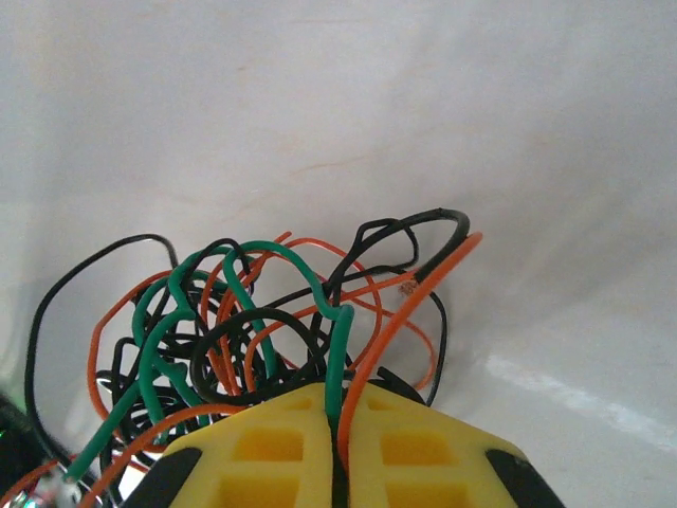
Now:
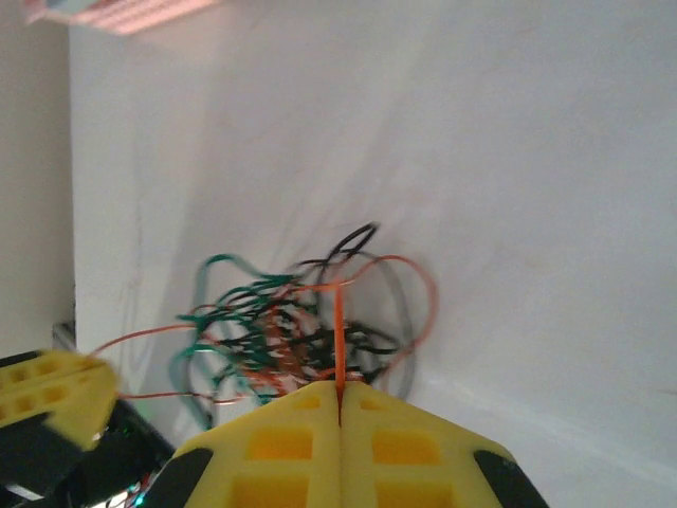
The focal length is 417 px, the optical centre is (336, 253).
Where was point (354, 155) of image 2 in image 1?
[357, 37]
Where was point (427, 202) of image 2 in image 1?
[500, 131]
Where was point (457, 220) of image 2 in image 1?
[558, 166]
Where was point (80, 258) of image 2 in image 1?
out of view
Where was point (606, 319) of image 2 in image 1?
out of view
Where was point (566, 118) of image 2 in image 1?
out of view
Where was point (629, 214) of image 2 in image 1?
out of view
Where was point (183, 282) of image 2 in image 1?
[62, 237]
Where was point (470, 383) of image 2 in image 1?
[544, 425]
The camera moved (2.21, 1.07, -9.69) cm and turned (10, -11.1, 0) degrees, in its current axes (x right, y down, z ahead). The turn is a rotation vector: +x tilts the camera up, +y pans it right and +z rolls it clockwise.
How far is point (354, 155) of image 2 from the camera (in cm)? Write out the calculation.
Match in image 1: (357, 37)
Lens distortion: small
Without the rotation = (357, 37) rotated by (-10, 11.1, 0) degrees = (436, 118)
Parallax in x = 436 - 354 = 82 px
Pixels from centre = 436 - 336 = 100 px
Depth = (focal length * move right - pixels from centre * move ahead) / parallax = (417 * 2.21 - 100 * (-9.69)) / 82 = (921.57 - (-969)) / 82 = 1890.57 / 82 = 23.1 cm
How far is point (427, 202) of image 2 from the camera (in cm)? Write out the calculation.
Match in image 1: (500, 131)
Lens distortion: small
Without the rotation = (500, 131) rotated by (-10, 11.1, 0) degrees = (594, 199)
Parallax in x = 594 - 427 = 167 px
Pixels from centre = 594 - 336 = 258 px
Depth = (focal length * move right - pixels from centre * move ahead) / parallax = (417 * 2.21 - 258 * (-9.69)) / 167 = (921.57 - (-2500.02)) / 167 = 3421.59 / 167 = 20.5 cm
